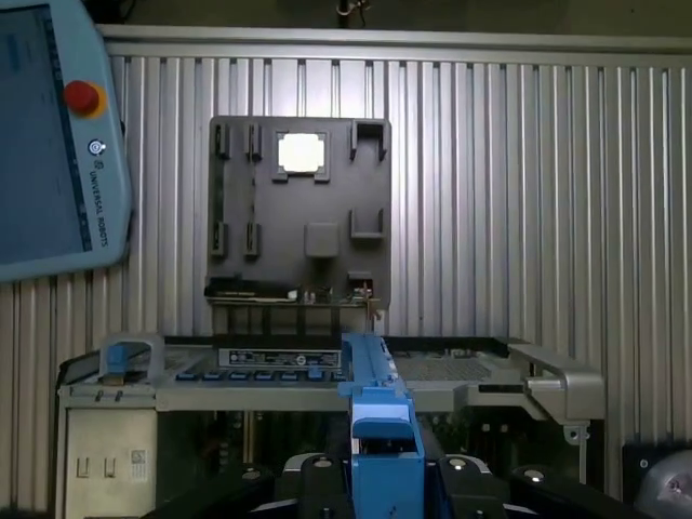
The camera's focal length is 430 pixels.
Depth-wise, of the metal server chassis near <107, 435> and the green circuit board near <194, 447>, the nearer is the metal server chassis.
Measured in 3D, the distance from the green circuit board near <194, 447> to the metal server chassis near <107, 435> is 10 centimetres.
